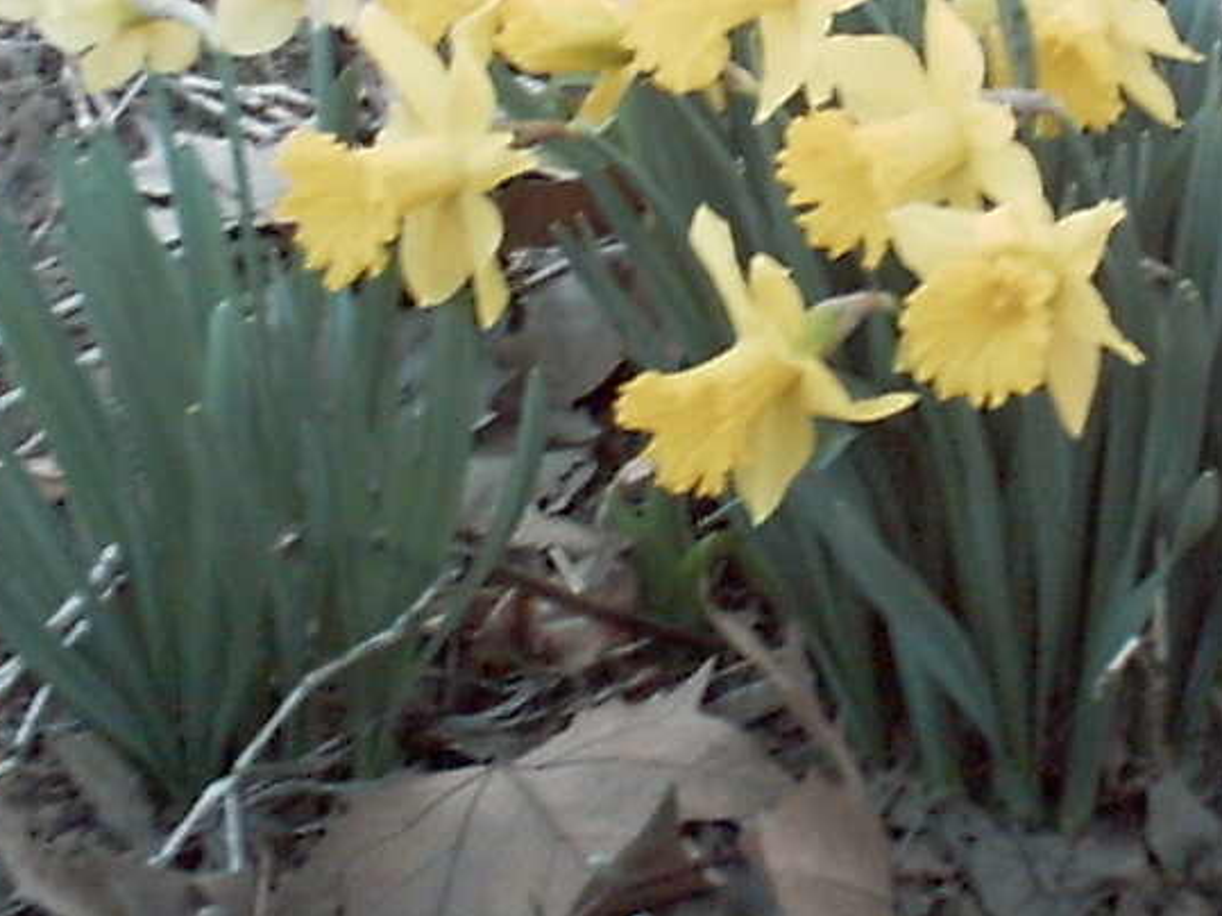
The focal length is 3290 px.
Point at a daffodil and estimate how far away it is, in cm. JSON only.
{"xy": [747, 386], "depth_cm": 83.6}
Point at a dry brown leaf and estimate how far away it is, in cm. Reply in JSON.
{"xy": [511, 840], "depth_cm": 94.5}
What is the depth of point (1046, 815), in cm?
99.4
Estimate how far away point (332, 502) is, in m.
0.938
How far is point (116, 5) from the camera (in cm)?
95.3
